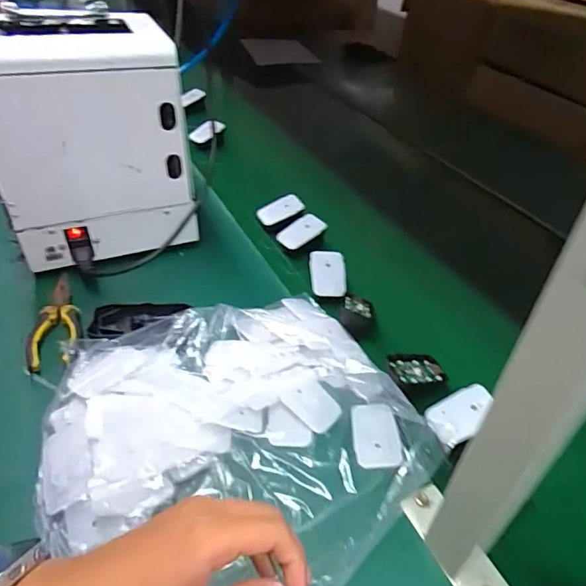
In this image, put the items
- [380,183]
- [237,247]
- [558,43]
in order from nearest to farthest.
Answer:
[237,247]
[558,43]
[380,183]

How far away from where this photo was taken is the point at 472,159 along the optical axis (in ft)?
5.061

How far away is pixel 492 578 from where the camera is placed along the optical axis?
37.6 centimetres

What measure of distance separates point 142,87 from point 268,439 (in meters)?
0.402

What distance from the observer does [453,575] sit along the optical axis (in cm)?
37.4

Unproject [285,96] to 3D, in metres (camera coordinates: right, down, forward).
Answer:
(-0.026, -0.771, 1.819)

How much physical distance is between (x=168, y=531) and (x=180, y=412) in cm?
19.3

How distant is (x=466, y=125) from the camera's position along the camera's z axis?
1510 mm

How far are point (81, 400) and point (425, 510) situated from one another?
0.331m

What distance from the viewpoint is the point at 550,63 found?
1.314 meters

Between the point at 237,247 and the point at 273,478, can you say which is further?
the point at 237,247

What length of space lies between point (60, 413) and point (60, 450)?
41 millimetres

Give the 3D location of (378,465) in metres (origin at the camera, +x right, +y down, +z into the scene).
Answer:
(0.082, 0.162, 0.446)

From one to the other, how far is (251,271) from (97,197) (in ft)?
0.733

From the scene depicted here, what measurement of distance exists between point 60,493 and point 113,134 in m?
0.375

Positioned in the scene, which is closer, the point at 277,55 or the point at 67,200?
the point at 67,200

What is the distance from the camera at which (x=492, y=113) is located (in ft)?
4.743

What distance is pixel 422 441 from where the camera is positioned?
44.7 cm

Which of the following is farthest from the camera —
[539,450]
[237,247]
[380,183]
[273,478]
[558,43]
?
[380,183]

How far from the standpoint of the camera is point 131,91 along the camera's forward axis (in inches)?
20.76

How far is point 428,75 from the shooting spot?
1.533m

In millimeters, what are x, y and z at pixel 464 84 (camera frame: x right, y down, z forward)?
(561, -683, 1476)
